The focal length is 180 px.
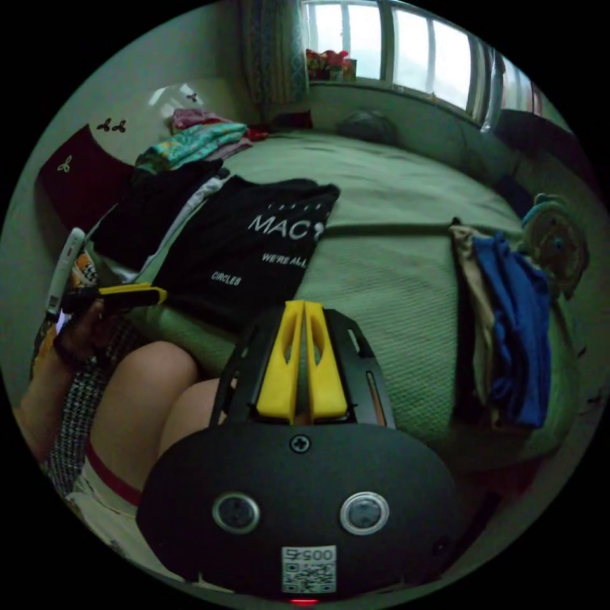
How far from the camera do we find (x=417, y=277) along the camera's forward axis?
9.81 inches

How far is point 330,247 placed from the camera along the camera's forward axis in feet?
0.94

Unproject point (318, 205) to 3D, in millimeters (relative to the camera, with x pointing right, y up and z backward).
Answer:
(22, 210, -326)

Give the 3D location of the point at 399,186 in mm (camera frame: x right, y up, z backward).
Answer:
(269, 356, -403)

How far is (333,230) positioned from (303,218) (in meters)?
0.06

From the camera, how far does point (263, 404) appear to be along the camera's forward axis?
6.1cm

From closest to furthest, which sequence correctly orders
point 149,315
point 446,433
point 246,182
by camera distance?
1. point 446,433
2. point 149,315
3. point 246,182

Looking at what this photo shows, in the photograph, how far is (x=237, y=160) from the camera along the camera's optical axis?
59.5cm

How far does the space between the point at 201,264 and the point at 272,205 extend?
0.20 metres

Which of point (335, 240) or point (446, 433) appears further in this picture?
point (335, 240)

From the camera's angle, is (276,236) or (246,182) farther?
(246,182)

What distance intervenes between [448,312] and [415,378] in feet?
0.39

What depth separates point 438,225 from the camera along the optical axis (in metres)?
0.29

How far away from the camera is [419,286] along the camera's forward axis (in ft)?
0.79

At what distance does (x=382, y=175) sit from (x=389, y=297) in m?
0.49

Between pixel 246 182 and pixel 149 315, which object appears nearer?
pixel 149 315

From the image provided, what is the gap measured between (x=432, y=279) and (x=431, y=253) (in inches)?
2.53

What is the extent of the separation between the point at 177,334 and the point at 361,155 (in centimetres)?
91.9

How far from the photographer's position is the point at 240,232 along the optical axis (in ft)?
0.97

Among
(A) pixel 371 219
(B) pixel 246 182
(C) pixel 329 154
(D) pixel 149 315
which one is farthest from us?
(C) pixel 329 154

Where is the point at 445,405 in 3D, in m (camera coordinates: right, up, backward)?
(0.171, -0.120, -0.161)

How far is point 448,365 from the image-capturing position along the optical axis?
18.3 centimetres

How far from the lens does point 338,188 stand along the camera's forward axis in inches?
14.70
